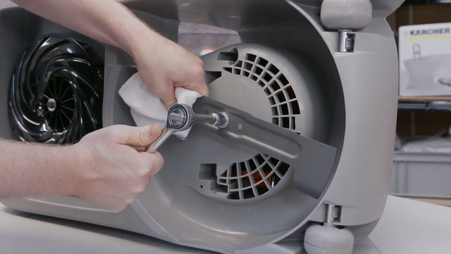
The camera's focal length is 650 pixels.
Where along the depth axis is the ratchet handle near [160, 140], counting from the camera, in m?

Depth: 0.825 metres.

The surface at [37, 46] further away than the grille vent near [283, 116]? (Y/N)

Y.

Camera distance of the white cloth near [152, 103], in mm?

917 millimetres or so.

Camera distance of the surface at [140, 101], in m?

I'd say 0.924 metres.

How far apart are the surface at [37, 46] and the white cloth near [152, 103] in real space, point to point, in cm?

The distance is about 30.7 centimetres.

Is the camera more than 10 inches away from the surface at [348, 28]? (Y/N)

Y.

